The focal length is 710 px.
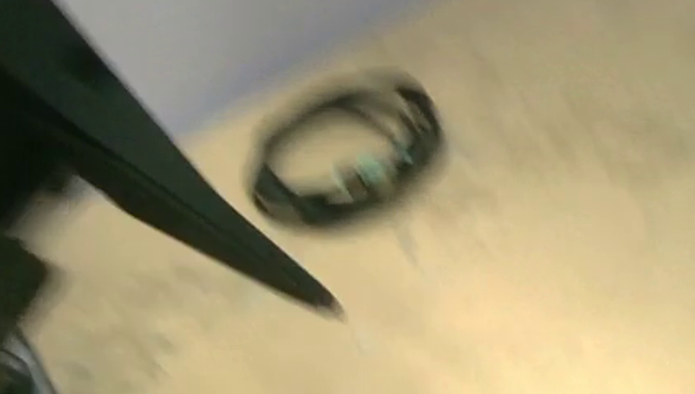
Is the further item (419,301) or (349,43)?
(349,43)

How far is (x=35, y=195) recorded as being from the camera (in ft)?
0.643

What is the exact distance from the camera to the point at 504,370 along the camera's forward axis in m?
0.427

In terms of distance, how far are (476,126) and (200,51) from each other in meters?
0.280

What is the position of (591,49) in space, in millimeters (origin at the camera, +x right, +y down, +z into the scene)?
(234, -140, 673)

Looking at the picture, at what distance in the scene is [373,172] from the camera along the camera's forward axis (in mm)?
542

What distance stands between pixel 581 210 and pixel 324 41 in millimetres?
381

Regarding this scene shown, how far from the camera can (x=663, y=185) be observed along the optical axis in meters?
0.512

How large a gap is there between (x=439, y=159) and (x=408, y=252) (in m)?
0.110

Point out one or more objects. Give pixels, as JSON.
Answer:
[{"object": "cable", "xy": [347, 174]}]

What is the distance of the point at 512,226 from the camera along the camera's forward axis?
1.707 feet

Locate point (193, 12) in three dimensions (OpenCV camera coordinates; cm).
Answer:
(-14.0, -16.9, 70.3)

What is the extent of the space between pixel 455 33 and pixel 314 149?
0.215 meters

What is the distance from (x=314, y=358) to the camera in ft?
1.567

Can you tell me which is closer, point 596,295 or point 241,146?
point 596,295

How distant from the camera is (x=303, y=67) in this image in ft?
2.580

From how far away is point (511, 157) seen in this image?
581mm

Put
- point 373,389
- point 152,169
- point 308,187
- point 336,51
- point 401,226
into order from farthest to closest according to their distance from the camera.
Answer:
point 336,51 > point 308,187 > point 401,226 > point 373,389 > point 152,169
